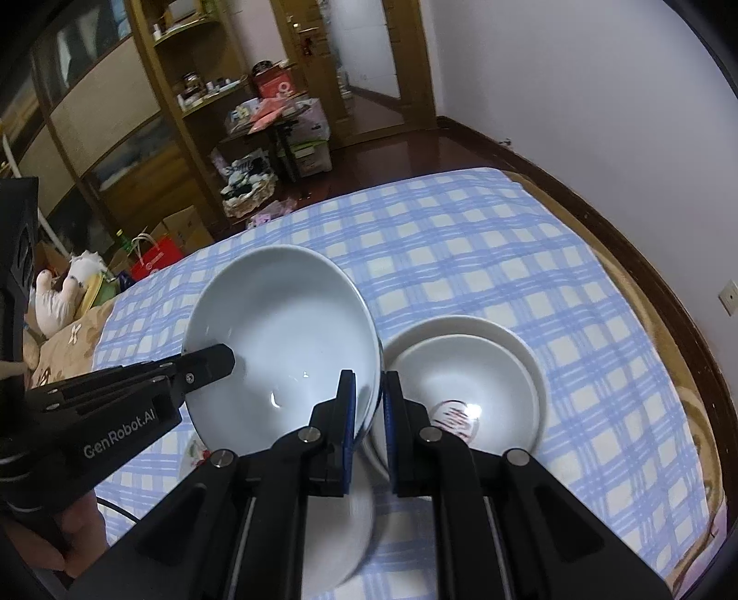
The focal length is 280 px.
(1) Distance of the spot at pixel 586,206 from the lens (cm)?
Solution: 87.4 cm
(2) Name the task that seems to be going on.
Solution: Picking up and moving or stacking dishes
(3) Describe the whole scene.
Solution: A black gripper holds a white bowl above a surface covered with a blue and white checked cloth, where more white dishes rest. Behind it are wooden shelves and cabinets with assorted items, a cluttered corner with bags, and a wooden door with a glass panel. A plain pale wall runs along the right side.
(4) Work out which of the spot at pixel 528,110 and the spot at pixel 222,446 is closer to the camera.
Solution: the spot at pixel 222,446
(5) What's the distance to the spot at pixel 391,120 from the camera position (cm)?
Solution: 178.2 cm
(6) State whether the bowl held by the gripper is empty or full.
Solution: The bowl held by the gripper is empty.
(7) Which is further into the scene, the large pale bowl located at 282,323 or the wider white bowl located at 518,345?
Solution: the wider white bowl
